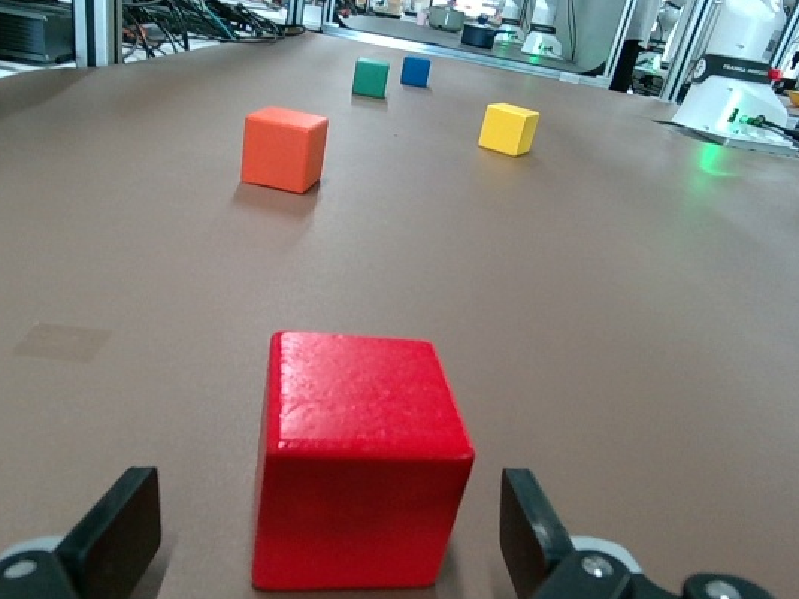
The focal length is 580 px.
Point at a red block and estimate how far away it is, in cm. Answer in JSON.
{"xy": [368, 454], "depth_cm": 13.1}
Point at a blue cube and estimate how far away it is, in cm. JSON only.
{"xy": [414, 66], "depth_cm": 107.2}
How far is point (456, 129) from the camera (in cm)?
76.3
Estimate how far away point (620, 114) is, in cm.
126.8
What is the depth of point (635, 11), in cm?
218.0
